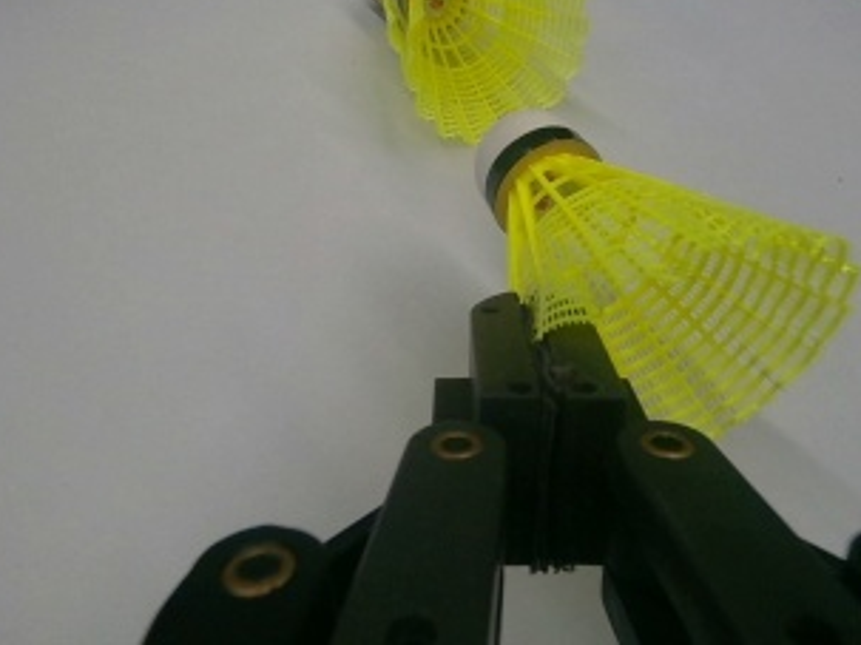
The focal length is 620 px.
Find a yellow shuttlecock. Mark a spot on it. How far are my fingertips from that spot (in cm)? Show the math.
Where the fingertips would meet: pixel (519, 339), depth ≈ 11.2 cm
Yellow shuttlecock: pixel (487, 18), depth ≈ 22.6 cm
Forward = object depth − fingertip depth = 22.6 − 11.2 = 11.4 cm
Right of the fingertips ≈ -0.3 cm
Down from the fingertips ≈ -11.1 cm
Straight-line distance = √(forward² + right² + down²) = √(11.4² + (-0.3)² + (-11.1)²) = 15.9 cm
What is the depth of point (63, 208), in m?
0.176
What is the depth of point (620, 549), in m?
0.073
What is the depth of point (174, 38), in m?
0.234
